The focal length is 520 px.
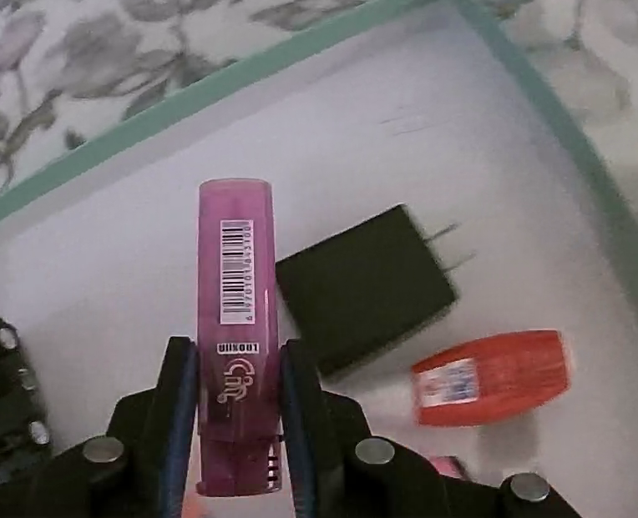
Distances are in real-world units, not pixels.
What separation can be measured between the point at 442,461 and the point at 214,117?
0.166 m

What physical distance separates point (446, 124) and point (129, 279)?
0.148m

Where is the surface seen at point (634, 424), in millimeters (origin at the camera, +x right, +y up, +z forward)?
(118, -61, 156)

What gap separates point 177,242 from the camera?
0.209 metres

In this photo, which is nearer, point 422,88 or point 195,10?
point 422,88

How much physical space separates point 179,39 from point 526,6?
0.592ft

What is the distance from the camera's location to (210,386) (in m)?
0.118

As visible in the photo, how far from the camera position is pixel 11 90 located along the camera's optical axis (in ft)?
0.867

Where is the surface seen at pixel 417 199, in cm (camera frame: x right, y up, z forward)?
(3.9, 2.2, 19.6)

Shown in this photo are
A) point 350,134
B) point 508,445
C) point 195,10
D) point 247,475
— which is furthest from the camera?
point 195,10

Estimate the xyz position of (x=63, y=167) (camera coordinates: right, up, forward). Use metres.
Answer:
(-0.112, 0.040, 0.204)

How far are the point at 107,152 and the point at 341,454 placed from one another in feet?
0.575

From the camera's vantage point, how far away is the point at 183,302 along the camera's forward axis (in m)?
0.201

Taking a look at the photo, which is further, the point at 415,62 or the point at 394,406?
the point at 415,62

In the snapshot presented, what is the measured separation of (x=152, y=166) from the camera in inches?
8.76

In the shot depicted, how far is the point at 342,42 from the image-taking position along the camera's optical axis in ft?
0.675

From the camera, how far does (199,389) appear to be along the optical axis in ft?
0.386

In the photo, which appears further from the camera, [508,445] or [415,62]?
[415,62]

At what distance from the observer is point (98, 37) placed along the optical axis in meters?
0.260

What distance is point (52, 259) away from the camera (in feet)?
0.718

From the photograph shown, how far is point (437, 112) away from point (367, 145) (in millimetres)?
34

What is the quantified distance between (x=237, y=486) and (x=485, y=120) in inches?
6.48

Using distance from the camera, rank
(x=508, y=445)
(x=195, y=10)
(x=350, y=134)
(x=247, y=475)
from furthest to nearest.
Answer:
(x=195, y=10), (x=350, y=134), (x=508, y=445), (x=247, y=475)
